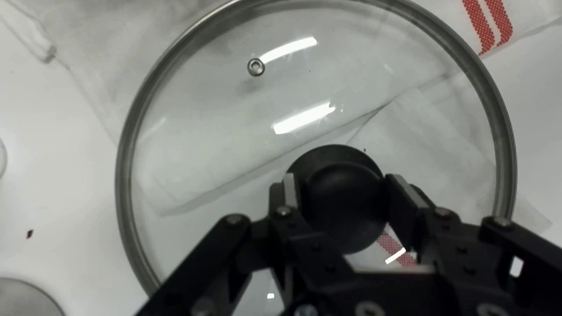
- pixel (97,201) depth estimate (centimetres): 22.6
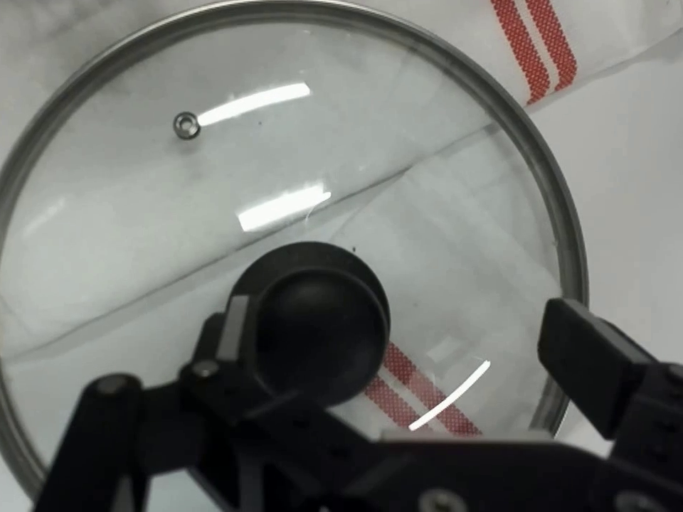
- the steam vent at (188,126) depth estimate (centimetres): 20.7
